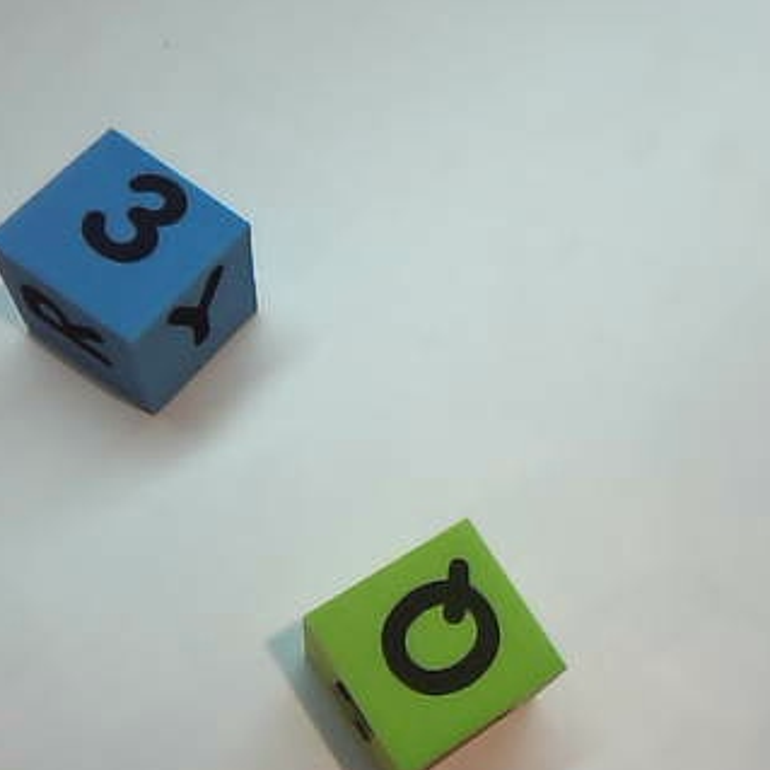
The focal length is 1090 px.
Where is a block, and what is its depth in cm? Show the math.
Location: (126, 266)
Edge pixels: (47, 186), (214, 353)
Span in the image = √((214 - 47)² + (353 - 186)²) = 236 px
Real span ≈ 6.7 cm
Distance from the camera = focal length × real span / span in the image = 1090 × 6.7 / 236 = 30.9 cm
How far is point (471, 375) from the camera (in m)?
0.372
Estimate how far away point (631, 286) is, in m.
0.397
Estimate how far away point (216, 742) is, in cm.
31.5
